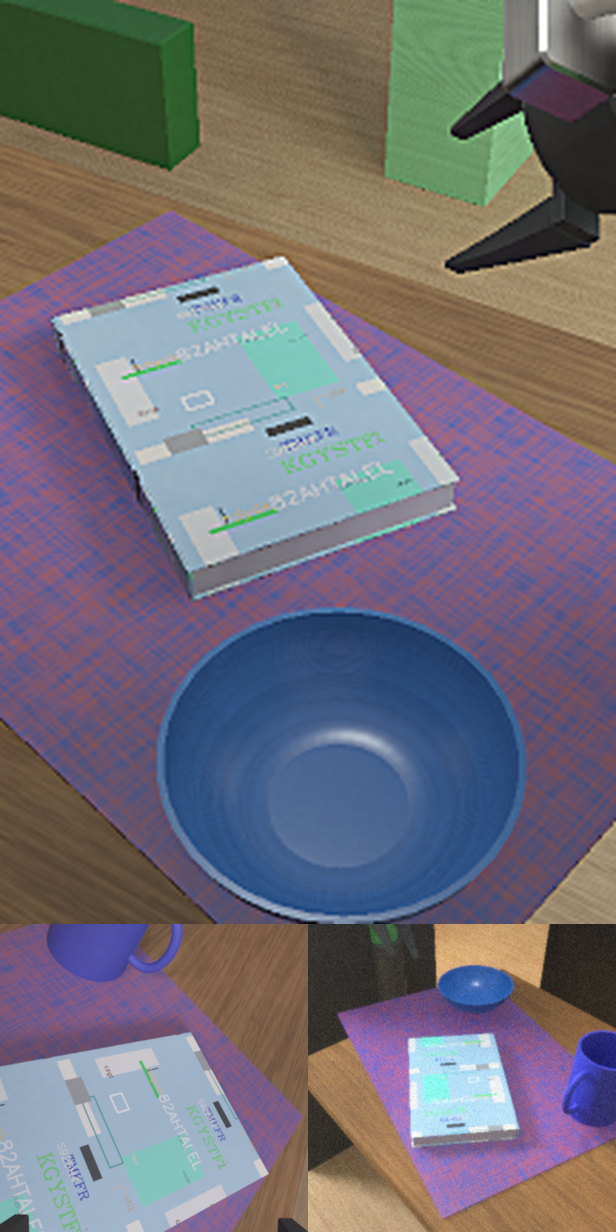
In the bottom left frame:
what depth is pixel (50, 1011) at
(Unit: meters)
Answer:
Approx. 0.355 m
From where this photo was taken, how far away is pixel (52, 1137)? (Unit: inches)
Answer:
Approx. 10.8 in
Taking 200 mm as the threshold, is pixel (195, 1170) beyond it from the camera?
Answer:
Yes
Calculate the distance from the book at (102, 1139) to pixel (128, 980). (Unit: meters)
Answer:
Approx. 0.197 m
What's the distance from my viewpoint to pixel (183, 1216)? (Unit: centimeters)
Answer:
Approx. 28.7 cm
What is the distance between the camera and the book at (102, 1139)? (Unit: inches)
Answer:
Approx. 11.4 in
